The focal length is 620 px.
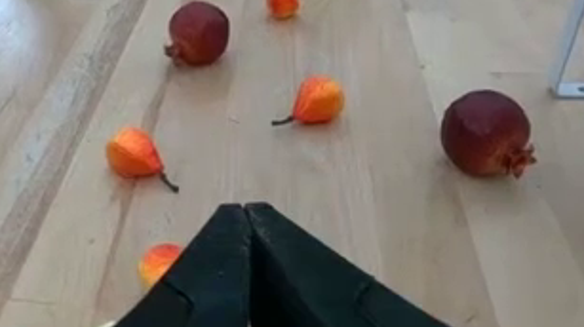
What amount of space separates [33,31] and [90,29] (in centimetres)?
5.3

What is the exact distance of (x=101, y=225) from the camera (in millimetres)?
342

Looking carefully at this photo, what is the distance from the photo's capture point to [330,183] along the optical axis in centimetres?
38.0

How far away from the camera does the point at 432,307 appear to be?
12.36 inches

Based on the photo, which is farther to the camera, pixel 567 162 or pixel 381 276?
pixel 567 162

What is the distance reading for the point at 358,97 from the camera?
0.452 metres

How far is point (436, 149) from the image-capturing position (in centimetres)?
40.8

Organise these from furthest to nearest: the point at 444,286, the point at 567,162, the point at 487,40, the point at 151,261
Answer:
the point at 487,40 > the point at 567,162 > the point at 444,286 > the point at 151,261

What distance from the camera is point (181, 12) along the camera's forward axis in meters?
0.463

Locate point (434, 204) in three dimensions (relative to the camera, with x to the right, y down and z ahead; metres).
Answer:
(0.078, 0.022, 0.369)

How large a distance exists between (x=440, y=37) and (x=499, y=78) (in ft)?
0.228

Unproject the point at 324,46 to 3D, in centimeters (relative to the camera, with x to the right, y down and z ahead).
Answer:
(2.4, -9.5, 50.8)

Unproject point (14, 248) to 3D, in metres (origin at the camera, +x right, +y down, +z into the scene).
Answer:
(-0.153, 0.047, 0.324)

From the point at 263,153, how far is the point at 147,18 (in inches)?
8.73

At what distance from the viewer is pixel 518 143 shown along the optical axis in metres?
0.371

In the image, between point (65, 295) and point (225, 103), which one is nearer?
point (65, 295)

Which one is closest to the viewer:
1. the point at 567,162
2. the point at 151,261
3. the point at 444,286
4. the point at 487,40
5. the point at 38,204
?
the point at 151,261

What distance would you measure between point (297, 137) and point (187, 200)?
0.296 feet

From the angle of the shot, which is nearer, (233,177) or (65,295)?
(65,295)

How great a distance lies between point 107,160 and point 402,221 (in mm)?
182

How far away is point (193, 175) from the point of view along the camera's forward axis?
0.378 m

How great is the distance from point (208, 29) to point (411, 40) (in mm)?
169

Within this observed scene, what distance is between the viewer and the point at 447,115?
1.275 feet
